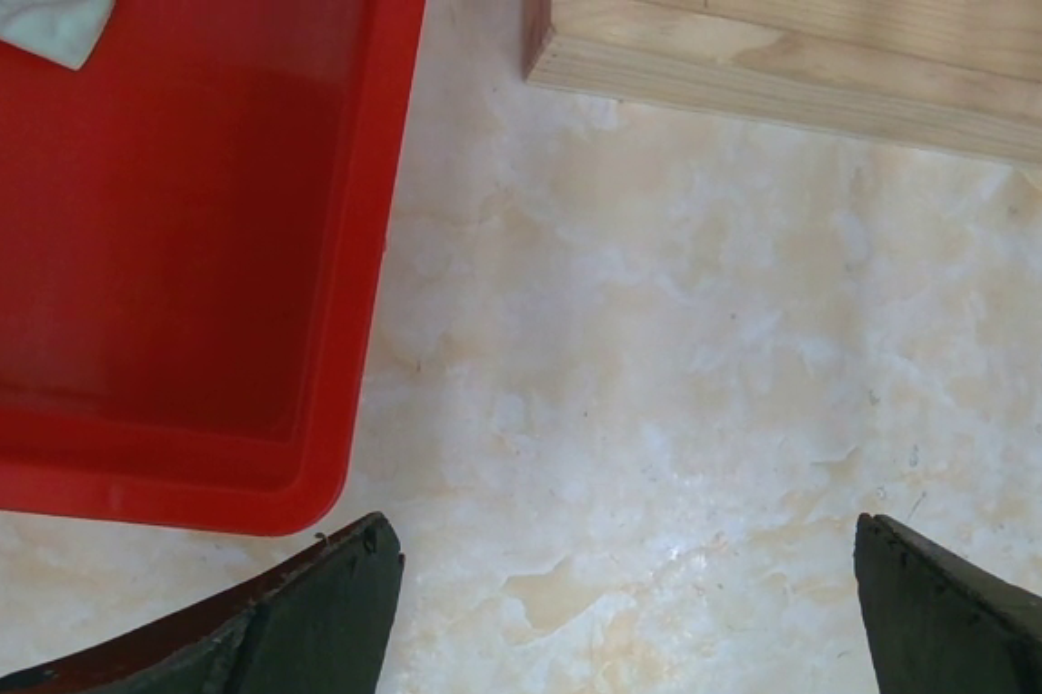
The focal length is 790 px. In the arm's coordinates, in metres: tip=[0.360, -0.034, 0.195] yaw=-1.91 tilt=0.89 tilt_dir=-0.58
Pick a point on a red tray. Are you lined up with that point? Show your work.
Red tray: at (118, 216)
Going straight down, the gripper lands at: (503, 474)
Error right in the picture ≈ -0.136 m
Error up in the picture ≈ 0.093 m
Picture right, in the arm's axes = (cos(yaw), sin(yaw)) = (cos(-1.91), sin(-1.91)) = (-0.333, -0.943)
Picture up, in the arm's axes = (-sin(yaw), cos(yaw)) = (0.943, -0.333)
Move = error right × picture right + error up × picture up = -0.136 × (-0.333, -0.943) + 0.093 × (0.943, -0.333) = (0.133, 0.097) m
New position = tip + move = (0.360, -0.034) + (0.133, 0.097) = (0.493, 0.063) m
Distance to move = √(0.133² + 0.097²) = 0.165 m
Lined up (within 0.02 m)? 0.165 ≥ 0.02, so no
